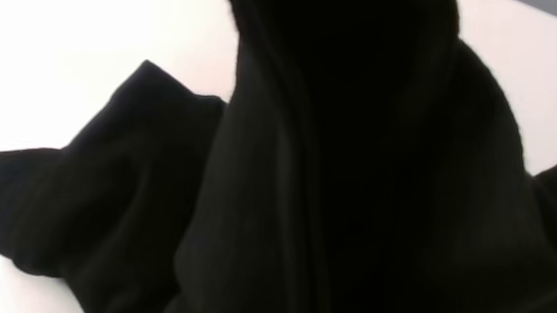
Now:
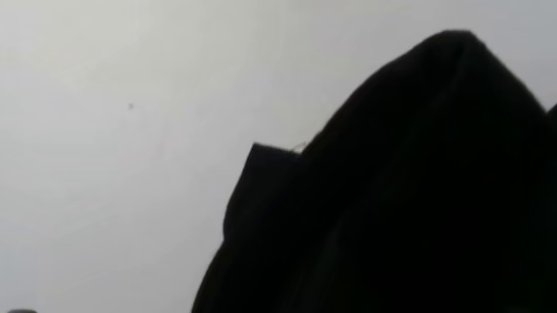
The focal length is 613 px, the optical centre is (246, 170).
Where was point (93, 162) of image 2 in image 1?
out of view
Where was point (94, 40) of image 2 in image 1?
out of view
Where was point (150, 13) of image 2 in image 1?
out of view
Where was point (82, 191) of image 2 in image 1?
out of view
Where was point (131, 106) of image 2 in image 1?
out of view
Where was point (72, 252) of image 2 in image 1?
out of view
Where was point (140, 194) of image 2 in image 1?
out of view
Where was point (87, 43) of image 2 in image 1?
out of view
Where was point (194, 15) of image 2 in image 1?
out of view
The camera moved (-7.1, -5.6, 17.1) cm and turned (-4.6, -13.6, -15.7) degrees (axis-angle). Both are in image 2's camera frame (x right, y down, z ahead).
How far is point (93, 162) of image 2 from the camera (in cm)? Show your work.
Same point in image 1: out of view, so can't triangulate
Depth ≈ 26.7 cm
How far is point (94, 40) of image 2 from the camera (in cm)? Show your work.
Same point in image 1: out of view, so can't triangulate
Depth ≈ 28.7 cm
